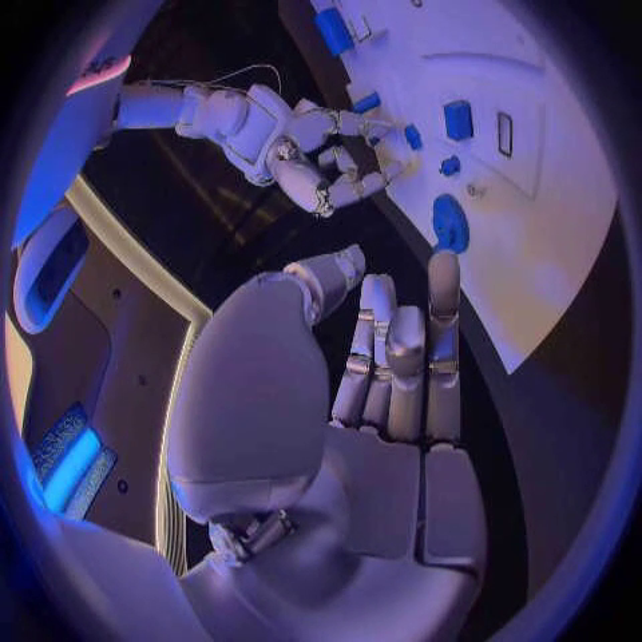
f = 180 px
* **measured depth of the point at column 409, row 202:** 27.2 centimetres.
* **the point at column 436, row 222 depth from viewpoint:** 18.1 centimetres.
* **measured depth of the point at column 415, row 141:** 15.8 centimetres.
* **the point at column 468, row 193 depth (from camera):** 10.5 centimetres.
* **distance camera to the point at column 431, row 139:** 13.2 centimetres.
